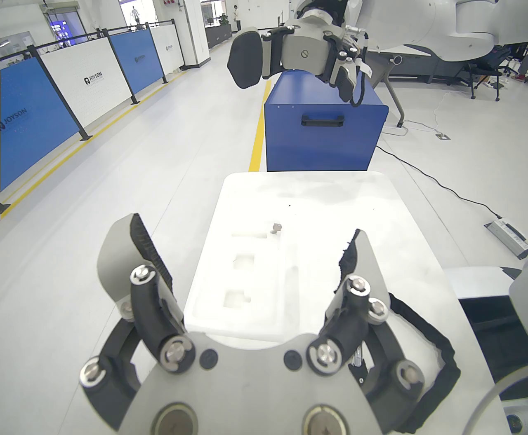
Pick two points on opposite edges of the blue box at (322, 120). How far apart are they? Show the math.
Physical size: about 40.2 cm
Edges: (265, 121), (385, 119)
Size in the image = sqrt((385 - 265)^2 + (121 - 119)^2) = 120 px
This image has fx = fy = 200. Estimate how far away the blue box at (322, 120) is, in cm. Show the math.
Distance = focal length * physical size / size in the image = 200 * 40.2 / 120 = 67.0 cm
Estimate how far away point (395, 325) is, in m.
0.38
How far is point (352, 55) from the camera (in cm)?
22.9
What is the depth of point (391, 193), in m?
0.64
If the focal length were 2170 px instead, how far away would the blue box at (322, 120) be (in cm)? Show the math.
Distance = focal length * physical size / size in the image = 2170 * 40.2 / 120 = 727.0 cm
